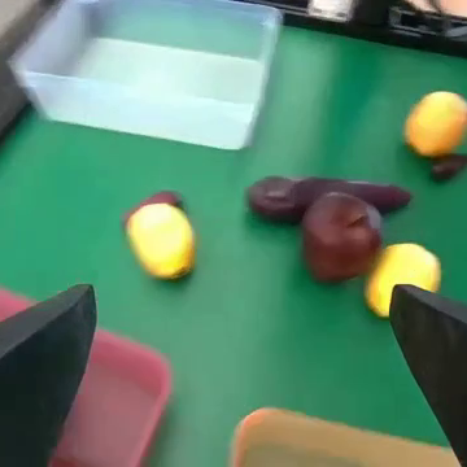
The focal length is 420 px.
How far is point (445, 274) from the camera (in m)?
0.38
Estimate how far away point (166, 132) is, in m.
0.46
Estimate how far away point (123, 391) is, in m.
0.30
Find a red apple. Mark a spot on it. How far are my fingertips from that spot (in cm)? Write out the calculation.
Where the fingertips would meet: at (244, 311), depth ≈ 11.0 cm
Red apple: at (341, 221), depth ≈ 32.5 cm
Forward = object depth - fingertip depth = 32.5 - 11.0 = 21.5 cm
Right of the fingertips ≈ 9.5 cm
Down from the fingertips ≈ -3.2 cm
Distance = √(forward² + right² + down²) = √(21.5² + 9.5² + (-3.2)²) = 23.7 cm
